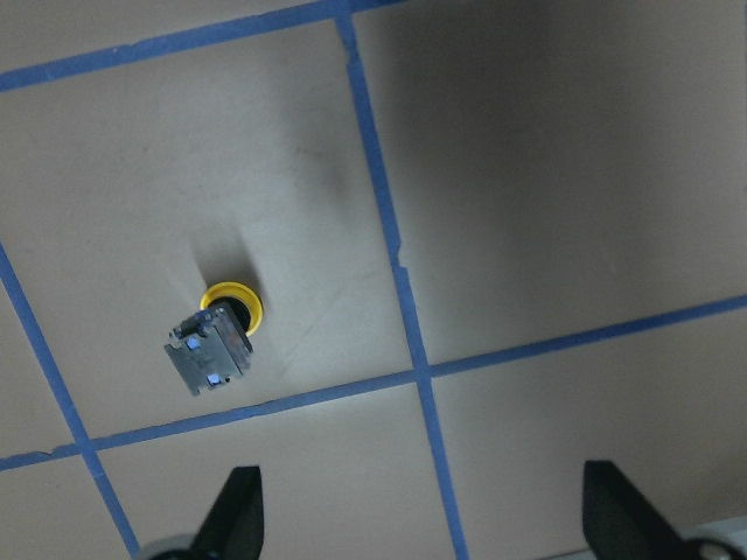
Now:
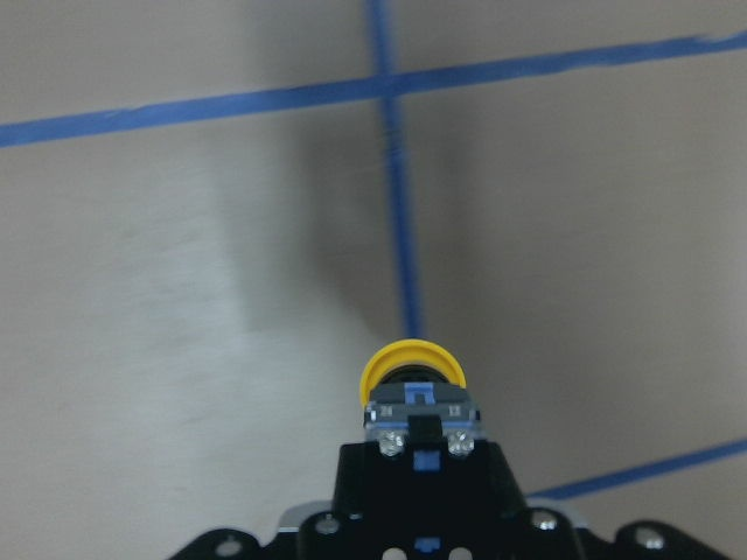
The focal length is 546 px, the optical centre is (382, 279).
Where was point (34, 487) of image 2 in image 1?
[77, 337]
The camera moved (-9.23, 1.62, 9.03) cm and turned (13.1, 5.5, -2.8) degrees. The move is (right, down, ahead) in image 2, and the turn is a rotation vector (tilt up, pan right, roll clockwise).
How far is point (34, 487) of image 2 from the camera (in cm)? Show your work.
Match in image 1: (77, 337)
Lens distortion: small
Corrected for the turn = (77, 337) rotated by (-13.1, -5.5, 2.8) degrees = (-20, 458)
Disparity in x = -20 − 34 = -54 px
Pixels from centre = -20 − 382 = -402 px
Depth = (focal length × move right − pixels from centre × move ahead) / disparity = (546 × (-9.23) − (-402) × 9.03) / (-54) = (-5039.58 − (-3630.06)) / (-54) = -1409.52 / (-54) = 26.1 cm
